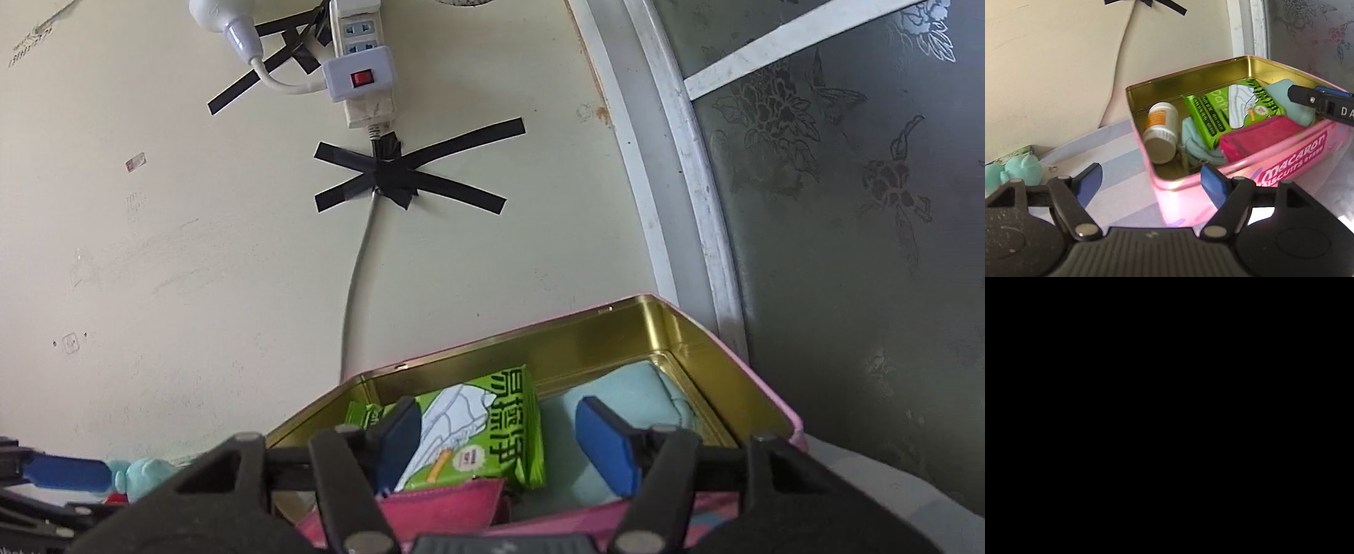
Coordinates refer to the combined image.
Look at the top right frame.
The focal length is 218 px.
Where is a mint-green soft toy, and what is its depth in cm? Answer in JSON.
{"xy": [1013, 172], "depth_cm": 26.0}
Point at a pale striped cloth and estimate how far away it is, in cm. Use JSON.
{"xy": [1115, 139], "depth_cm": 40.0}
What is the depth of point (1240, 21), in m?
0.506
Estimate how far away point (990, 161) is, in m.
0.362
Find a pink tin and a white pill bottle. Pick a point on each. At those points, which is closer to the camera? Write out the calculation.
Pink tin: pixel (1266, 162), depth: about 18.0 cm
White pill bottle: pixel (1161, 133), depth: about 28.2 cm
Compare the depths: 18.0 < 28.2
Closer: pink tin
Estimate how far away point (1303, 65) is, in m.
0.443
